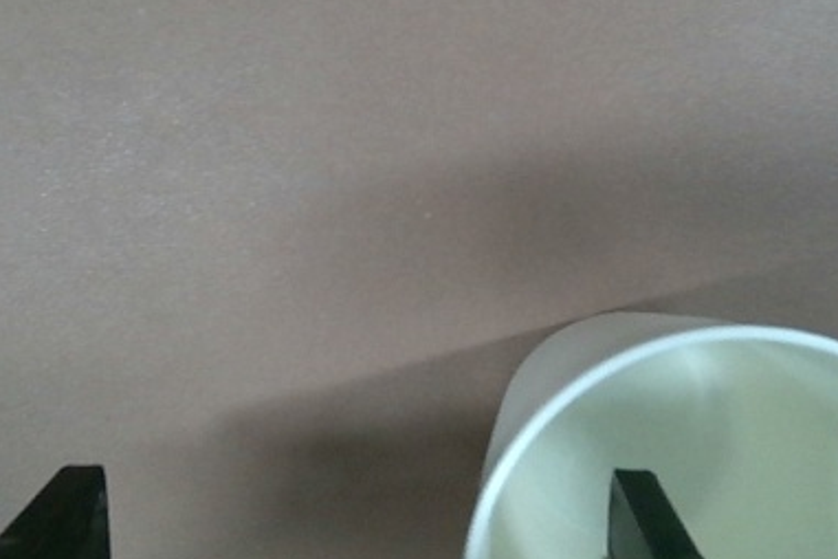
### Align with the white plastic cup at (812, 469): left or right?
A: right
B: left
A: right

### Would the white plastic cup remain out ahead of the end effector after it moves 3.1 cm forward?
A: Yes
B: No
B: No

